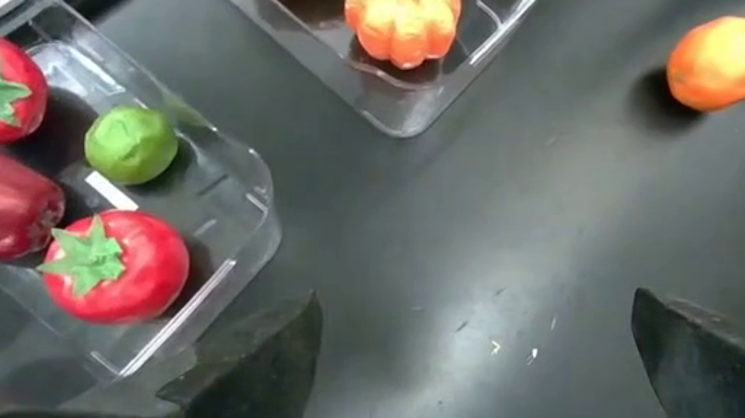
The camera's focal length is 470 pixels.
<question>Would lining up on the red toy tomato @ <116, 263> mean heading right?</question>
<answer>no</answer>
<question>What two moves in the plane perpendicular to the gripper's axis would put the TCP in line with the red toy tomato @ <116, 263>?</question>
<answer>Left by 0.187 m; down by 0.051 m.</answer>
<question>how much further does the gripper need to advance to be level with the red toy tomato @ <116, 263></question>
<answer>Approximately 0.135 m.</answer>
